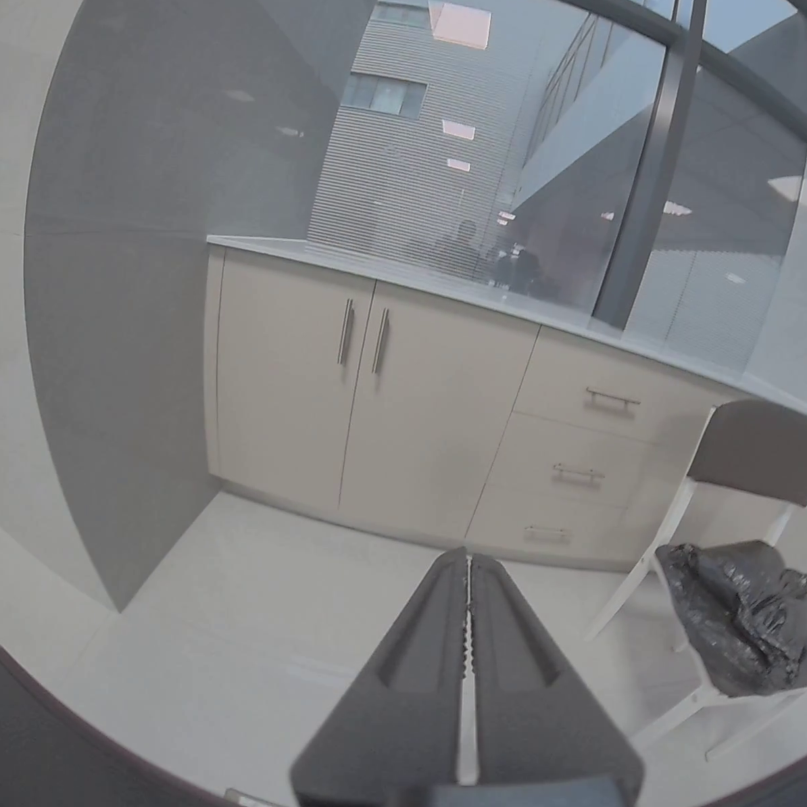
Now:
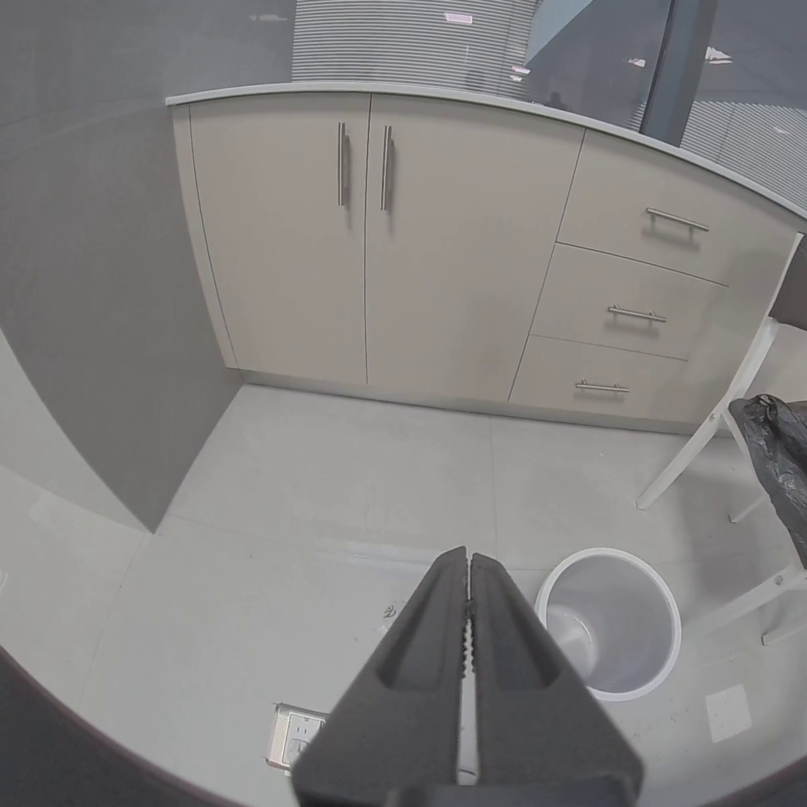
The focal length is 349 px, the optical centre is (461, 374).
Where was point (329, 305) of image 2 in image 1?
[315, 440]
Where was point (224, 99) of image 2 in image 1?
[256, 253]
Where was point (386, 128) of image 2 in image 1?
[385, 310]
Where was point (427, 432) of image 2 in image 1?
[387, 561]
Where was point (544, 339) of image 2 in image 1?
[498, 488]
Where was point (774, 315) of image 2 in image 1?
[691, 475]
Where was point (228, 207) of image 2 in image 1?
[242, 342]
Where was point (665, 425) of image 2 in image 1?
[606, 563]
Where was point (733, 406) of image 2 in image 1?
[659, 551]
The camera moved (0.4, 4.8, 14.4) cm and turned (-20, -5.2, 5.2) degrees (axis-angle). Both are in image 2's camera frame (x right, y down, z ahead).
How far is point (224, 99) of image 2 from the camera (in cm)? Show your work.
In image 1: (256, 253)
Lens distortion: too large to triangulate
Depth ≈ 46.0 cm
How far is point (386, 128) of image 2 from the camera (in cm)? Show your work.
In image 1: (385, 310)
Lens distortion: too large to triangulate
Depth ≈ 51.5 cm
